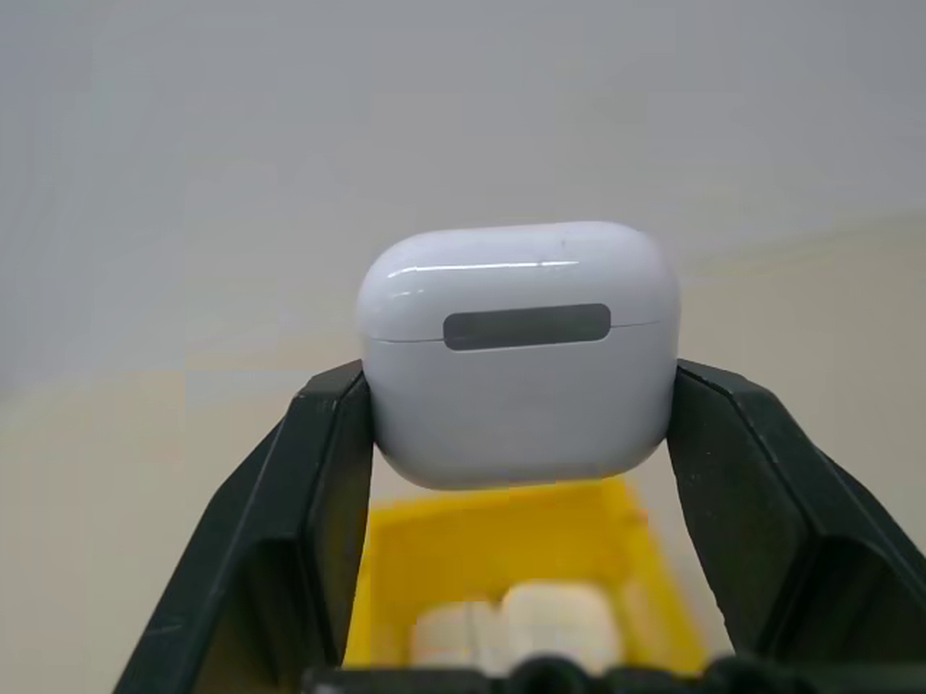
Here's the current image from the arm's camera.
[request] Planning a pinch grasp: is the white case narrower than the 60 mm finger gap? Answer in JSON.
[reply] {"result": true}
